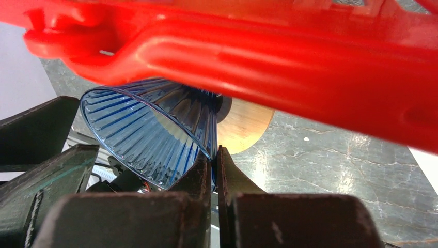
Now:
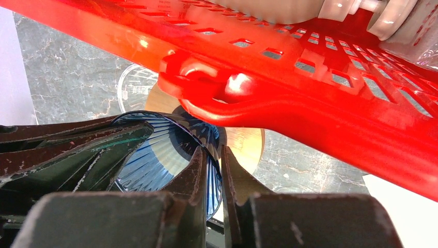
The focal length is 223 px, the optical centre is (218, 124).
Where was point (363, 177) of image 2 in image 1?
hidden
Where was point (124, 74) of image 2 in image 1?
hidden
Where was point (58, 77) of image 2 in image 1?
[74, 76]
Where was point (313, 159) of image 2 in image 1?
hidden
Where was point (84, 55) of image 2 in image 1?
hidden
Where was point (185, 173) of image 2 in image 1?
on the gripper
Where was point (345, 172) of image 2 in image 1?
hidden
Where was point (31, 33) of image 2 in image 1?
hidden
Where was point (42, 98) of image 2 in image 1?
hidden
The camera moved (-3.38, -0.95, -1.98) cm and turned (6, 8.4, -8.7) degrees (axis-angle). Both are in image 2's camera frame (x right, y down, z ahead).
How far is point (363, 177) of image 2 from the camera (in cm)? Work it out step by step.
In image 1: hidden, so can't triangulate
Depth ≈ 29.2 cm
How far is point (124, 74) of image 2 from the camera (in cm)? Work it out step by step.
In image 1: hidden, so can't triangulate
Depth ≈ 29.7 cm
